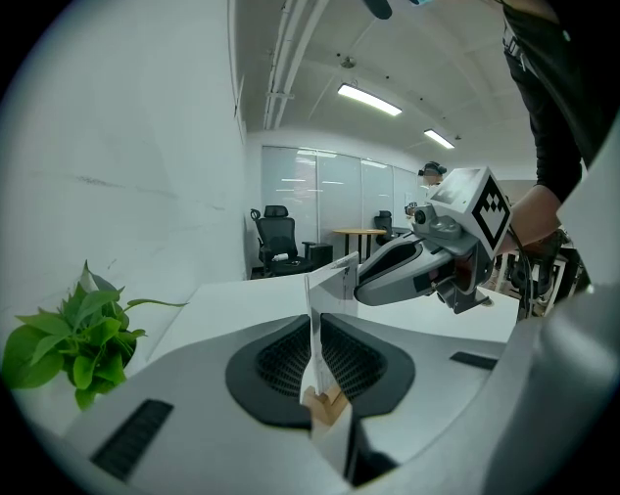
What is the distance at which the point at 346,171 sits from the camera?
2.859 meters

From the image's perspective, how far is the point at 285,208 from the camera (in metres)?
2.023

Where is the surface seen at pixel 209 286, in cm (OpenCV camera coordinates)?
(-36.7, 14.2, 47.1)

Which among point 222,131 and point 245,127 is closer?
point 222,131

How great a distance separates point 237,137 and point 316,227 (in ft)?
6.637

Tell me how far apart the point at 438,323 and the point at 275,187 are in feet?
8.897

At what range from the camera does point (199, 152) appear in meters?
0.483

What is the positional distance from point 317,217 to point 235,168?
1.797 meters

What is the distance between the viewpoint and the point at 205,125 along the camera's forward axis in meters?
0.486

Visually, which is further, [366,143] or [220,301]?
[366,143]

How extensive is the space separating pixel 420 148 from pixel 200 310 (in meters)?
5.759

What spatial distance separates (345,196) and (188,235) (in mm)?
2975

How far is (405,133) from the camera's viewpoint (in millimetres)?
2998

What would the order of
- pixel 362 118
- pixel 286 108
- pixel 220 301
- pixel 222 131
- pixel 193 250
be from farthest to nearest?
pixel 362 118, pixel 286 108, pixel 222 131, pixel 193 250, pixel 220 301

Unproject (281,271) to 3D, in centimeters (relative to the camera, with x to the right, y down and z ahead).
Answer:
(-29.5, 25.0, 150.9)

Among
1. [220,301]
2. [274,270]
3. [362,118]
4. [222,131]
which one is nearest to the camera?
[220,301]

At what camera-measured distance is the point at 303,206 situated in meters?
2.738

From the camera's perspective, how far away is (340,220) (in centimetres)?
304.2

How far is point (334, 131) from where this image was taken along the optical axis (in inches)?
101.27

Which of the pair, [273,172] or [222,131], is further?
[273,172]

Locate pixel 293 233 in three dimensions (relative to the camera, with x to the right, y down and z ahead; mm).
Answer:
(-237, -202, 2082)

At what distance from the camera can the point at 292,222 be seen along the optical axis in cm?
208.5

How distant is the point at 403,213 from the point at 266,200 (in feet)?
11.351
